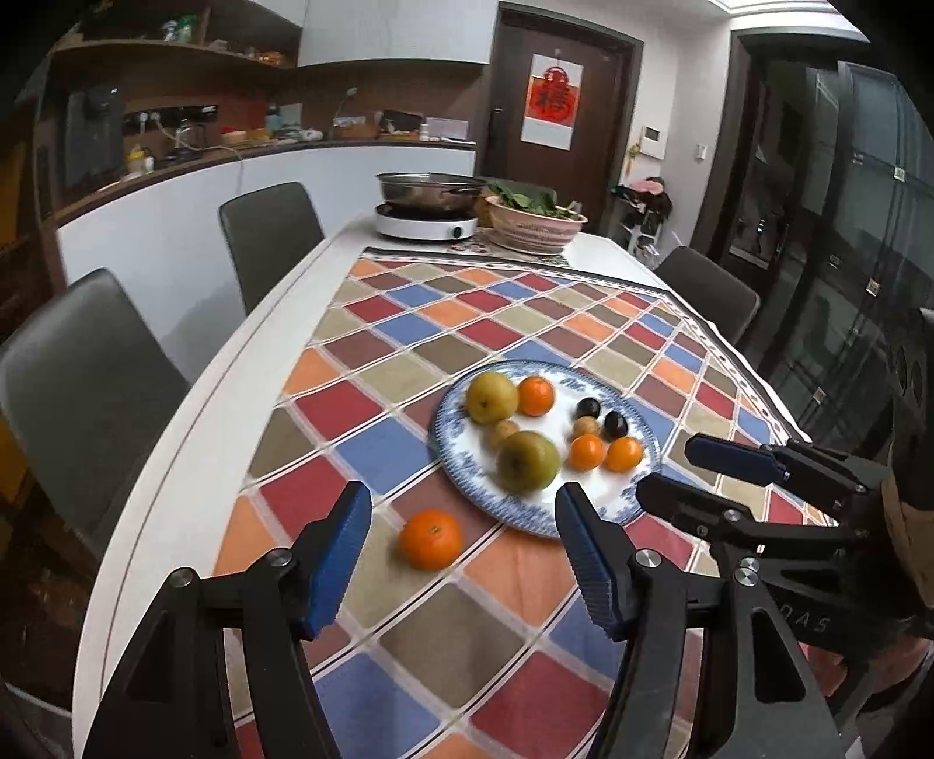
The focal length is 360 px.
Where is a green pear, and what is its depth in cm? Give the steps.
Position in the image: (526, 462)
Opposite edges: (496, 467), (558, 454)
Size in the image = √((558 - 496)² + (467 - 454)²) = 63 px
True size ≈ 4.7 cm
Distance from the camera = focal length · true size / size in the image = 360 · 4.7 / 63 = 26.9 cm
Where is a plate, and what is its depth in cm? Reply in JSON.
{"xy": [465, 457], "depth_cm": 29.2}
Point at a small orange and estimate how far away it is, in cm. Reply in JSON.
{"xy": [429, 541], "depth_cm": 20.9}
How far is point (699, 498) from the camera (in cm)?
11.8
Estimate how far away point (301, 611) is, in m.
0.062
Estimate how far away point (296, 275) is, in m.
0.576
